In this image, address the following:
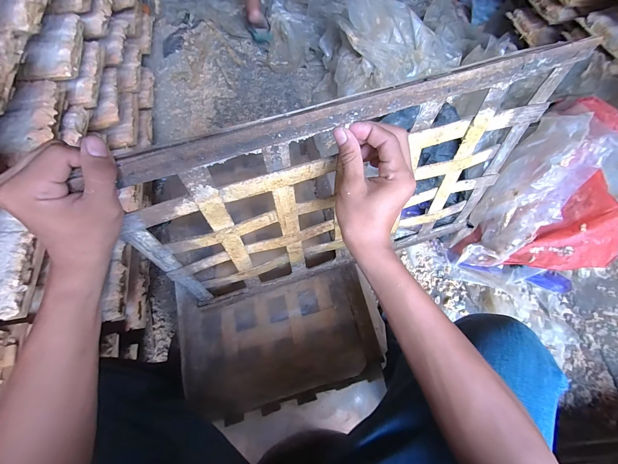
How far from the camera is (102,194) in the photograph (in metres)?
0.209

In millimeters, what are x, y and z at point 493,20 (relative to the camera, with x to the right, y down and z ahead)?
(814, -930, 1204)

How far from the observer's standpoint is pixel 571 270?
0.710 meters

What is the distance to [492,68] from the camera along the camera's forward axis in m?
0.257

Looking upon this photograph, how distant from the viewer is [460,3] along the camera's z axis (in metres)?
1.248

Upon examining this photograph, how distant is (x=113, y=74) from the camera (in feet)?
2.602

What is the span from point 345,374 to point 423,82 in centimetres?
41.5

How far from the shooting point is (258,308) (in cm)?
49.5

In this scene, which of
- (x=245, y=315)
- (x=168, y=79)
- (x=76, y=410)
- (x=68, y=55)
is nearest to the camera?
(x=76, y=410)

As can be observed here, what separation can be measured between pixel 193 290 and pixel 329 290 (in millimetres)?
235

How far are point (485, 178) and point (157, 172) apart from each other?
1.465 ft

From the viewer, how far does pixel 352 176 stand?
25.9 centimetres

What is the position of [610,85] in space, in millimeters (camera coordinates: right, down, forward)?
(849, -412, 771)

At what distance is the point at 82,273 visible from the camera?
0.234 m

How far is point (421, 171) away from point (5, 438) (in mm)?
475

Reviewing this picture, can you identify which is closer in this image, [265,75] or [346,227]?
[346,227]

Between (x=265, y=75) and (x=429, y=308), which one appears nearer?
(x=429, y=308)

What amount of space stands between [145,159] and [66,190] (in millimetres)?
63

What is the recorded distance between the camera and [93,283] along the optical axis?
0.796 ft

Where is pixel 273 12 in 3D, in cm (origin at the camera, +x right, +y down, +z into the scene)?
(-16.1, -98.3, 122.2)

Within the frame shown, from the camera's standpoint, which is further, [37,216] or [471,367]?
[471,367]

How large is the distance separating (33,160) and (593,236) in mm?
1019

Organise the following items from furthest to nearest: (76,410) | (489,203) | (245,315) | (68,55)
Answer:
(489,203) → (68,55) → (245,315) → (76,410)
